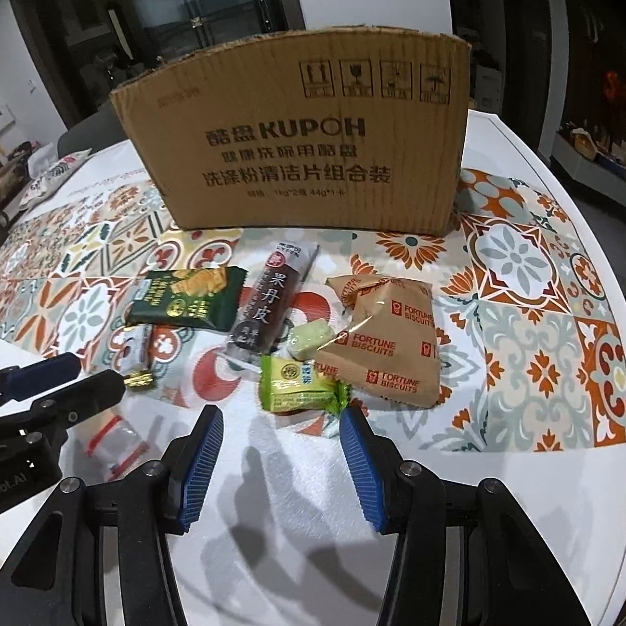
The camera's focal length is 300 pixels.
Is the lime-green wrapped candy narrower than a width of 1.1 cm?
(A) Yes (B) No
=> (B)
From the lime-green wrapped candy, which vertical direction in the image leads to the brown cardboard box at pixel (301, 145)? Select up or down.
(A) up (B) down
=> (A)
